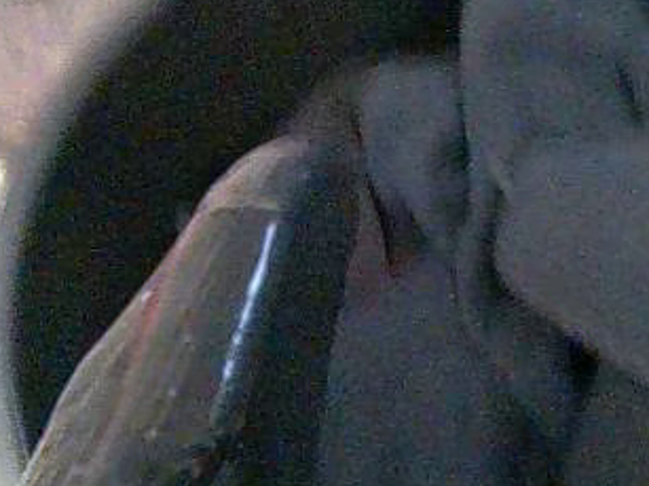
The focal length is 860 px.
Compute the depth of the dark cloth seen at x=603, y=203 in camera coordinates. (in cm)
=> approx. 16.7 cm
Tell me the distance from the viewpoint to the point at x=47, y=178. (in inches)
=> approx. 9.4 in
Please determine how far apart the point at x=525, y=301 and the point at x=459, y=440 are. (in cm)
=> approx. 4.8 cm
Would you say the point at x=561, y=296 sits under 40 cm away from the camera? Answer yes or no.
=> yes
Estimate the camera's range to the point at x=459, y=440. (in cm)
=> approx. 20.4 cm
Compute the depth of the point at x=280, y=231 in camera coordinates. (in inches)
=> approx. 2.9 in
